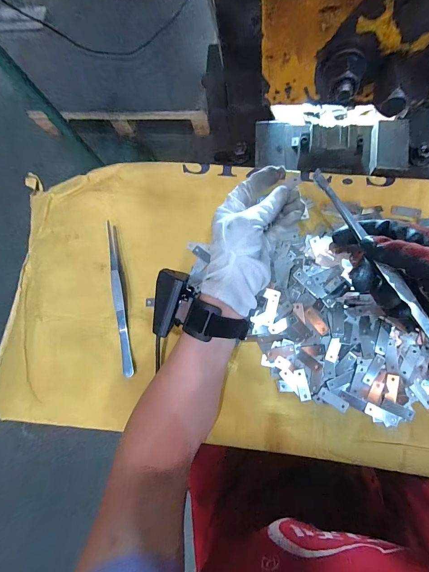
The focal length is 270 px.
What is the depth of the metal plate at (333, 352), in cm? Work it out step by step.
Edges: (337, 338), (330, 362)
True size parallel to the image plane ≈ 2.9 cm
Apparent size = √((337 − 330)² + (362 − 338)²) = 25 px
Depth = focal length × true size / apparent size = 270 × 2.9 / 25 = 31.3 cm
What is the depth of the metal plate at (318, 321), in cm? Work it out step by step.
Edges: (307, 309), (326, 334)
True size parallel to the image plane ≈ 3.7 cm
Apparent size = √((326 − 307)² + (334 − 309)²) = 31 px
Depth = focal length × true size / apparent size = 270 × 3.7 / 31 = 32.2 cm
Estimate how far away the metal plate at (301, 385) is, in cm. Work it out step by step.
Edges: (298, 369), (306, 402)
True size parallel to the image plane ≈ 3.8 cm
Apparent size = √((306 − 298)² + (402 − 369)²) = 34 px
Depth = focal length × true size / apparent size = 270 × 3.8 / 34 = 30.2 cm
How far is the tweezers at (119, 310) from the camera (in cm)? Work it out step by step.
Edges: (111, 223), (128, 377)
True size parallel to the image plane ≈ 19.1 cm
Apparent size = √((128 − 111)² + (377 − 223)²) = 155 px
Depth = focal length × true size / apparent size = 270 × 19.1 / 155 = 33.3 cm
